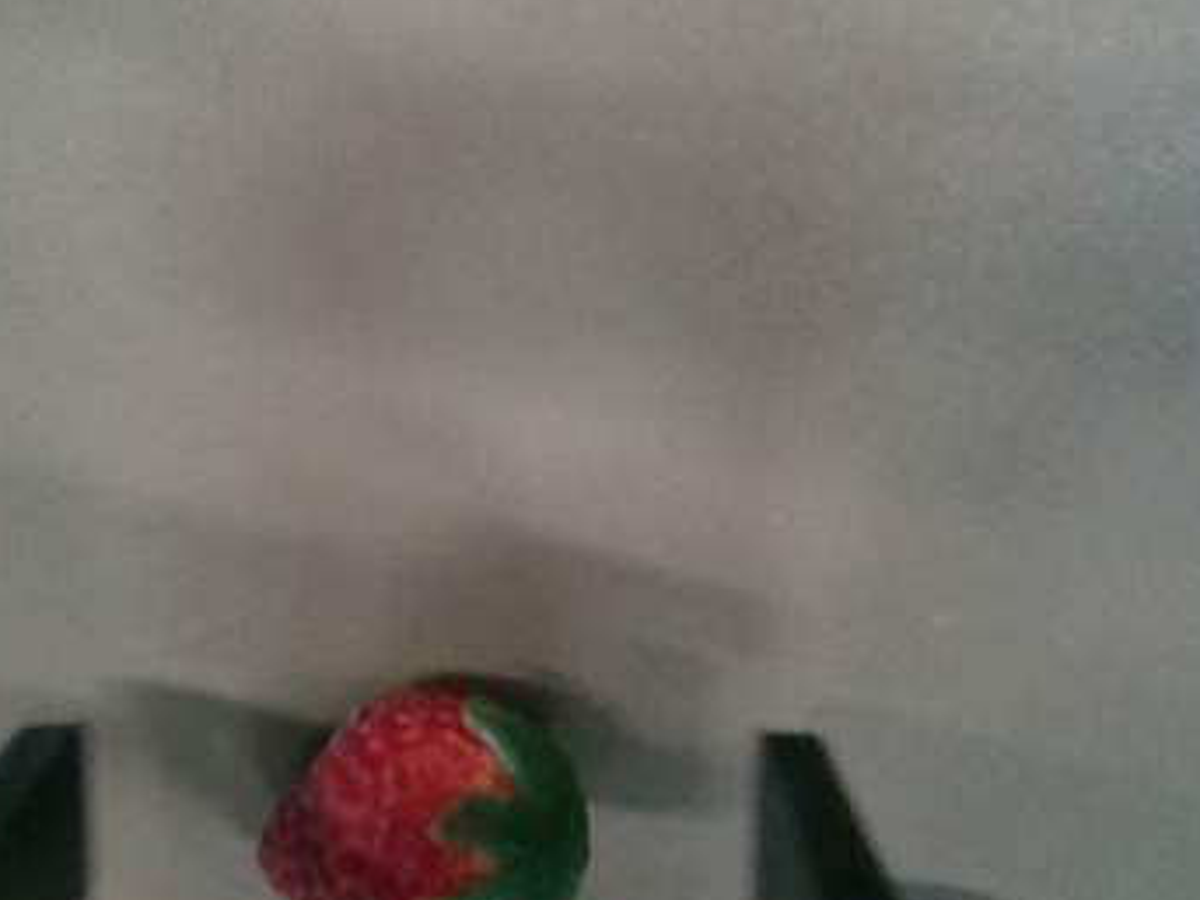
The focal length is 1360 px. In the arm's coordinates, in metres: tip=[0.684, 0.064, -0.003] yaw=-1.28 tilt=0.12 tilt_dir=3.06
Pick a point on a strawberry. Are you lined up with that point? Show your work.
Strawberry: pixel (425, 849)
Spot straight below the gripper: (434, 778)
Offset right in the picture ≈ 0.001 m
Offset up in the picture ≈ 0.008 m, ignoring height (the point only appears below the landing spot because of the viewpoint)
Picture right, in the arm's axes = (cos(yaw), sin(yaw)) = (cos(-1.28), sin(-1.28)) = (0.287, -0.958)
Picture up, in the arm's axes = (-sin(yaw), cos(yaw)) = (0.958, 0.287)
Move = offset right × picture right + offset up × picture up = 0.001 × (0.287, -0.958) + 0.008 × (0.958, 0.287) = (0.008, 0.001) m
Goal = tip + move = (0.684, 0.064) + (0.008, 0.001) = (0.692, 0.065) m
Length of the move = √(0.008² + 0.001²) = 0.008 m
Lined up (within 0.02 m)? 0.008 < 0.02, so yes
